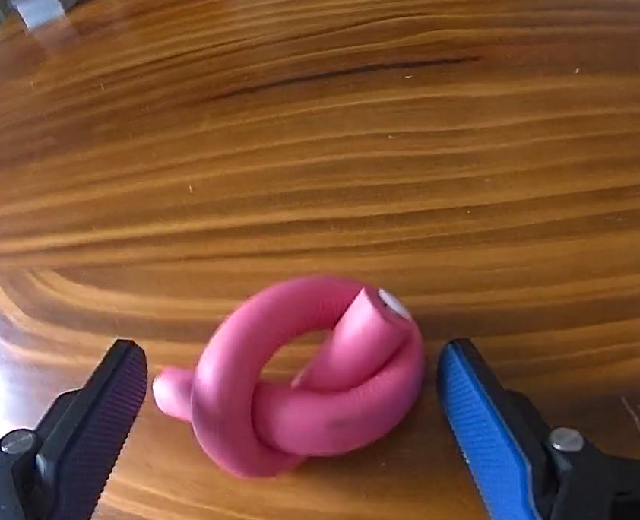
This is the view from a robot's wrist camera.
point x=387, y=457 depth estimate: 11.2 centimeters
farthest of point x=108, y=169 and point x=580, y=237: Point x=108, y=169
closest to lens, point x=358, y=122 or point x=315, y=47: Point x=358, y=122
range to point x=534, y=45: 18.3 centimeters
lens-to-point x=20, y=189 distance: 20.2 centimeters
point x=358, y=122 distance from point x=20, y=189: 17.0 centimeters
